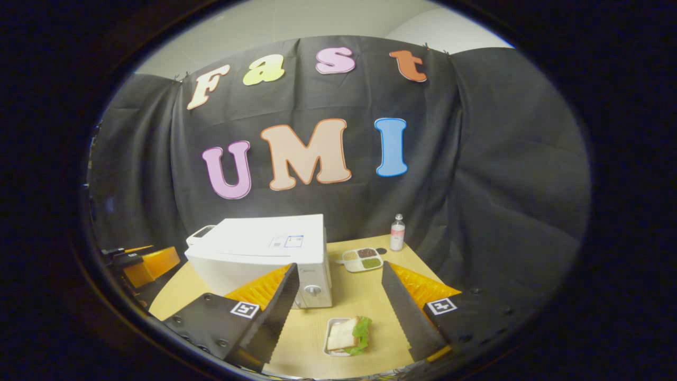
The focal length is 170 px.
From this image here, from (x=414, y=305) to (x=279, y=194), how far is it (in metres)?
0.740

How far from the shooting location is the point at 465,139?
67.2 cm

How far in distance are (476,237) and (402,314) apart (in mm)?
897

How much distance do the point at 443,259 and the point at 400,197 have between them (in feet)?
2.009

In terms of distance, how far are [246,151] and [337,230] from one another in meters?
0.611

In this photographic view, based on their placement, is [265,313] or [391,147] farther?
[391,147]

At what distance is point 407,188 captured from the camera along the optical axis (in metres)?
0.796

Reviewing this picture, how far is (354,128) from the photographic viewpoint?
679mm

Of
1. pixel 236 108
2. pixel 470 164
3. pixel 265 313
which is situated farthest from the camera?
pixel 470 164

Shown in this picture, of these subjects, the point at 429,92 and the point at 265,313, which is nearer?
the point at 265,313

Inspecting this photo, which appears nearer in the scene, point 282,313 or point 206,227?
point 282,313

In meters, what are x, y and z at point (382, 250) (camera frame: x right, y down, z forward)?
(0.205, 0.290, 0.726)

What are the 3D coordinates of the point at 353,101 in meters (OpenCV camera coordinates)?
(0.065, -0.461, 0.642)

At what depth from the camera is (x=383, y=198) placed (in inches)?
31.75

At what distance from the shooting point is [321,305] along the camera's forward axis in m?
0.409

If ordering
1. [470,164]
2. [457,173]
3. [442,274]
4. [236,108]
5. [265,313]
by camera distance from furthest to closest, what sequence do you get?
[442,274] > [457,173] > [470,164] > [236,108] > [265,313]

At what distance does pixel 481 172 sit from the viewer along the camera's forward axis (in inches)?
23.67

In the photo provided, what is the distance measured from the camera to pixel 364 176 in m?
0.755

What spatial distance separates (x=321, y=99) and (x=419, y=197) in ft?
2.369

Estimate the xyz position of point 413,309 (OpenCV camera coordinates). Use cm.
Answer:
(4.3, 7.5, 6.8)

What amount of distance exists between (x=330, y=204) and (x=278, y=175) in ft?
0.905

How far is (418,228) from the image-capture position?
87.4 centimetres

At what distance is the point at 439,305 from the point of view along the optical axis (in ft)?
0.200
